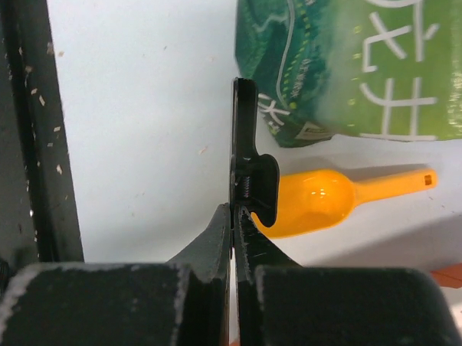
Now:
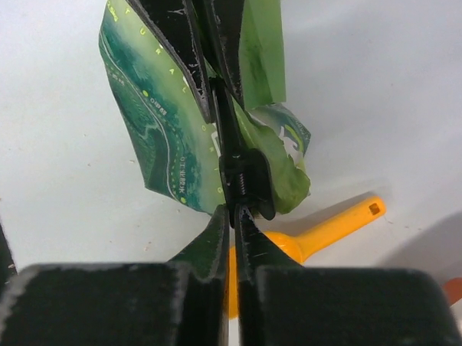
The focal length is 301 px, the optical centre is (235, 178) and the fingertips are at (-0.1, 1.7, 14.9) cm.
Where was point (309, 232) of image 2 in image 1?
[366, 182]
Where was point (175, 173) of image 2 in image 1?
[290, 75]
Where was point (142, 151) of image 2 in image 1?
[245, 46]
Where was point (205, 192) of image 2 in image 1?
[326, 103]
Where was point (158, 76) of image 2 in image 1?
out of view
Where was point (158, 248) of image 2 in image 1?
[213, 154]
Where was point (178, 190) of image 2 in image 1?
[289, 95]
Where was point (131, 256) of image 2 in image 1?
[184, 154]
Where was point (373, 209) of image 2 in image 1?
[426, 180]
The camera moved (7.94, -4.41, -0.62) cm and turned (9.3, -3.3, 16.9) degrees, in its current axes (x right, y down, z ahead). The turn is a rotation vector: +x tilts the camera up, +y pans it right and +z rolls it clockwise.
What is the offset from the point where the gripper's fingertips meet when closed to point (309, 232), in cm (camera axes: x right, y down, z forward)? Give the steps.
Same point in image 1: (366, 182)
Lens distortion: small
With the camera's turn undone = (366, 182) rotated by (-9.3, 3.3, -16.9) degrees = (390, 189)
Parallax in x = 390 - 309 = 81 px
Pixels from centre = 390 - 235 = 155 px
Depth = (focal length · move right - pixels from centre · move ahead) / parallax = (301 · 7.94 - 155 · (-0.62)) / 81 = (2389.94 - (-96.1)) / 81 = 2486.04 / 81 = 30.7 cm
Right of the camera = (x - centre x) · depth / focal length = (309 - 235) · 30.7 / 301 = 7.5 cm
Down from the camera = (y - centre y) · depth / focal length = (232 - 178) · 30.7 / 301 = 5.5 cm
From the fingertips = (right, down, depth) - fingertips = (7.5, 5.5, 30.7) - (-0.1, 1.7, 14.9) = (7.6, 3.8, 15.8) cm
Would closing now pinch that exact spot? no
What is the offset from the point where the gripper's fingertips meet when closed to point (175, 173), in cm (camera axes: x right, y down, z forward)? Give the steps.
Same point in image 1: (290, 75)
Lens distortion: small
With the camera's turn undone = (290, 75) rotated by (-9.3, 3.3, -16.9) degrees = (281, 112)
Parallax in x = 281 - 175 = 106 px
Pixels from centre = 281 - 235 = 46 px
Depth = (focal length · move right - pixels from centre · move ahead) / parallax = (301 · 7.94 - 46 · (-0.62)) / 106 = (2389.94 - (-28.52)) / 106 = 2418.46 / 106 = 22.8 cm
Right of the camera = (x - centre x) · depth / focal length = (175 - 235) · 22.8 / 301 = -4.5 cm
Down from the camera = (y - centre y) · depth / focal length = (173 - 178) · 22.8 / 301 = -0.4 cm
From the fingertips = (right, down, depth) - fingertips = (-4.5, -0.4, 22.8) - (-0.1, 1.7, 14.9) = (-4.4, -2.1, 7.9) cm
Would closing now pinch that exact spot? no
